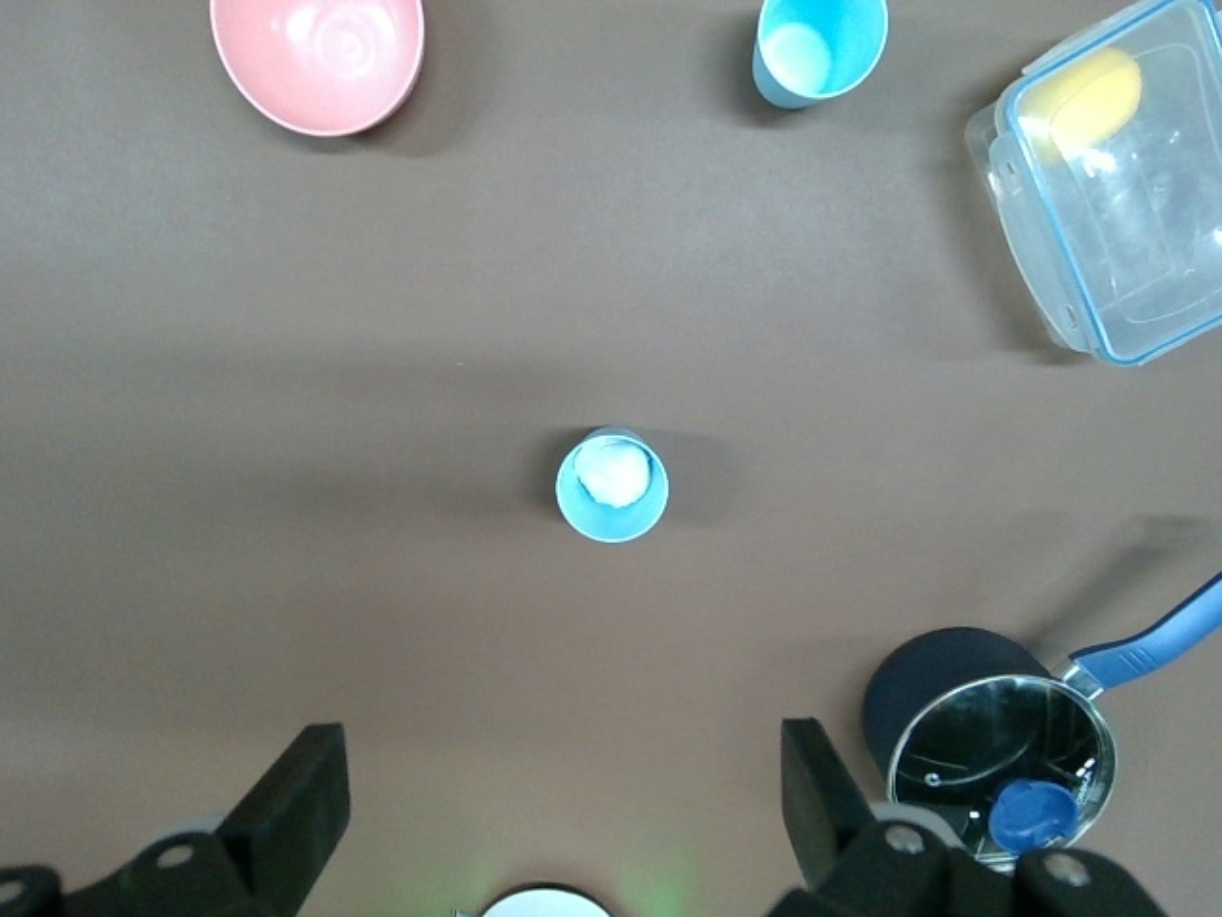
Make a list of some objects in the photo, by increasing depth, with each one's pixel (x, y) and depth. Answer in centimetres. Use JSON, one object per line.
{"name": "yellow object", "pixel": [1074, 111], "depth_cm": 46.8}
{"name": "clear plastic container", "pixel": [1100, 165], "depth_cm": 48.4}
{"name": "pink bowl", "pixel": [316, 67], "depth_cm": 50.6}
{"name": "blue cup", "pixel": [806, 52], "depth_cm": 50.9}
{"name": "blue round lid", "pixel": [1028, 814], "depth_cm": 51.6}
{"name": "blue cup", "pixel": [598, 522], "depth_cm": 54.3}
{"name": "white round object", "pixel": [615, 474], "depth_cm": 56.8}
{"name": "blue saucepan", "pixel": [963, 725], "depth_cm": 59.8}

